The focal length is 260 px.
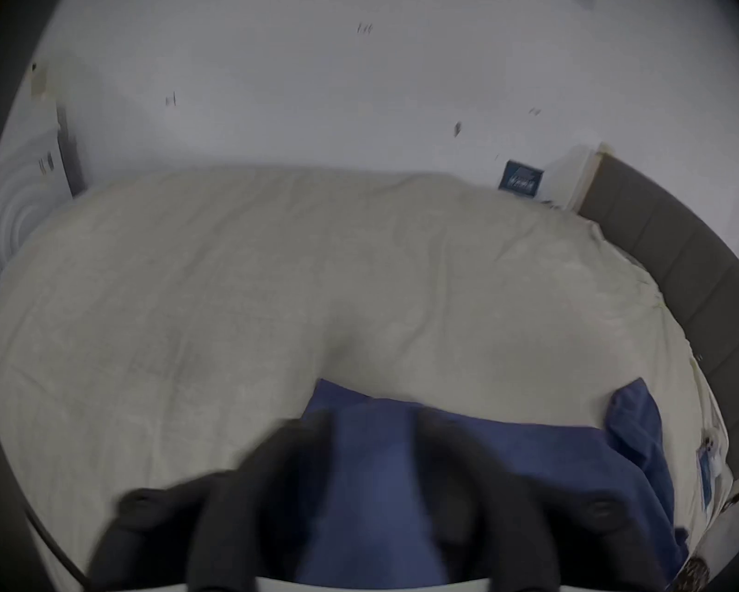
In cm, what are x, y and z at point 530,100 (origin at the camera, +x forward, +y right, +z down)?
(61.0, 54.5, -66.5)

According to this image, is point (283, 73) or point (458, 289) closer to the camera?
point (458, 289)

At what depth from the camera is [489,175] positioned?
82.2cm

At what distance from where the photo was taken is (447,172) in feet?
2.680

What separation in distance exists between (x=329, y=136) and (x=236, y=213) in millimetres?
440

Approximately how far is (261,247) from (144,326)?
0.216 m

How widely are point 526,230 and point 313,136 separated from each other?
0.679 meters

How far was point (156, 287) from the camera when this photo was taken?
0.987ft

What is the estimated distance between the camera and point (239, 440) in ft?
0.640

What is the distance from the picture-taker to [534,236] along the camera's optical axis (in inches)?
21.95

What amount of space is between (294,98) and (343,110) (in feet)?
0.513

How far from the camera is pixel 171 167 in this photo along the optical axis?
708 millimetres

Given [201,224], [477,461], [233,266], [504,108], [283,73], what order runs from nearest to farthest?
1. [477,461]
2. [233,266]
3. [201,224]
4. [283,73]
5. [504,108]

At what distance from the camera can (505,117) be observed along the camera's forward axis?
66.9 cm

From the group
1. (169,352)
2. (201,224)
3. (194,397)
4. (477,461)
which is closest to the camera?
(477,461)

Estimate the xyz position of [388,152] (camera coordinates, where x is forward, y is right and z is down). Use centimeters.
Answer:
(76.8, 5.9, -46.5)

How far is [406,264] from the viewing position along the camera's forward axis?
0.405m

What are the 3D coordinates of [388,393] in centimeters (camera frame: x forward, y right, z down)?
(25.1, 1.9, 9.8)

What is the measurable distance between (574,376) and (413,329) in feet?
0.811

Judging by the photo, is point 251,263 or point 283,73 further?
point 283,73

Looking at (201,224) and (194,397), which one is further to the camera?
(201,224)

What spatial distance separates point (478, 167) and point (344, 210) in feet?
1.928

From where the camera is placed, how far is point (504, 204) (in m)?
0.685
